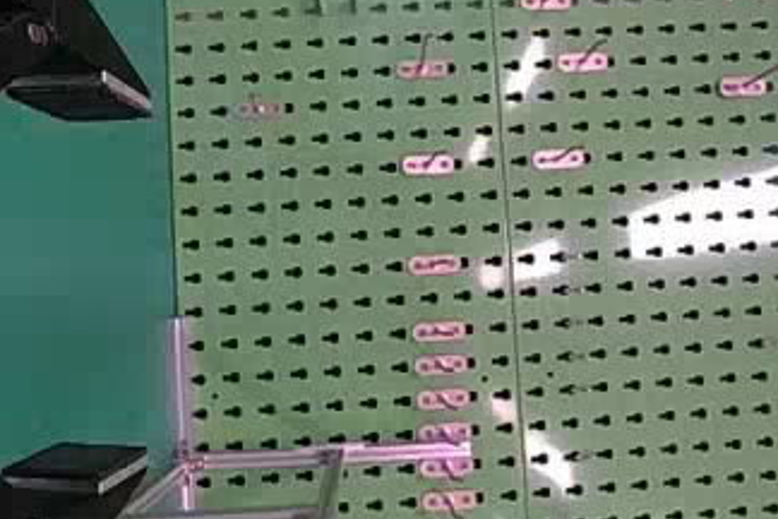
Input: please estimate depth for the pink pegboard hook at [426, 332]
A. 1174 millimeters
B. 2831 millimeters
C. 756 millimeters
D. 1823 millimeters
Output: C.
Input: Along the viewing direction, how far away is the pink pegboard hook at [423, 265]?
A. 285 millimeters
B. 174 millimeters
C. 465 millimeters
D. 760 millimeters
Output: D.
